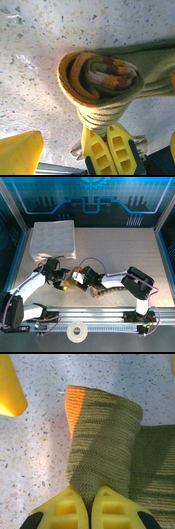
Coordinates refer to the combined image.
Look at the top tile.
> how far left right up down to get on the olive-green sock at [107, 86]
Roughly is fine. Say it as you would aloud.
zero centimetres right, three centimetres up
> How far forward of the tool tip is the olive-green sock at [107, 86], along the tool axis? Roughly is fine. Say it as you would aloud.
two centimetres
